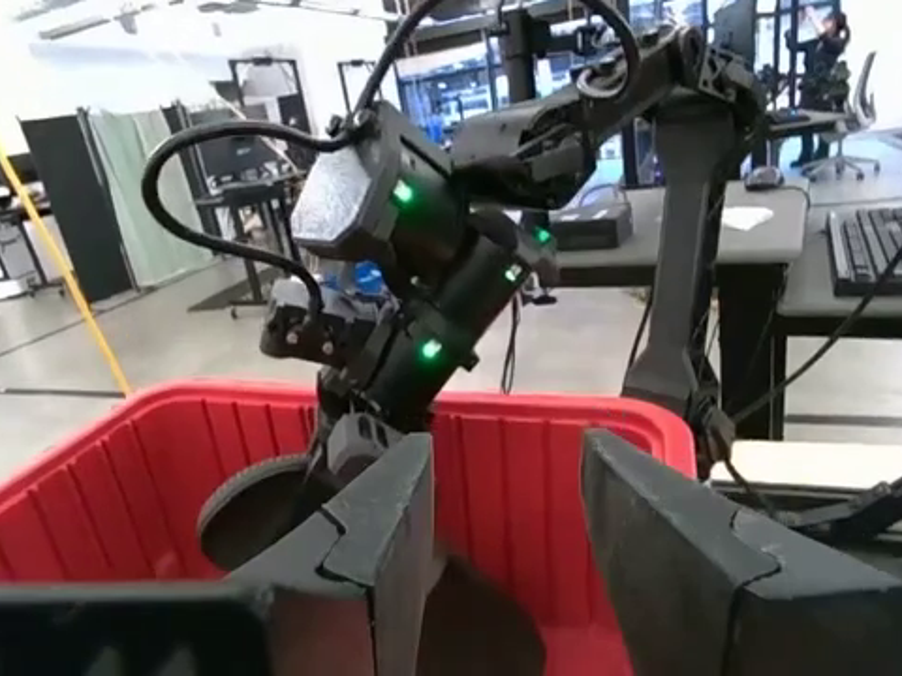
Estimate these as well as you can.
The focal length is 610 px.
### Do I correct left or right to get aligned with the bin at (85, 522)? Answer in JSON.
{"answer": "left"}

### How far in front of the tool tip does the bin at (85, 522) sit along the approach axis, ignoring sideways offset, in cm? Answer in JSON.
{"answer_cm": 27.5}

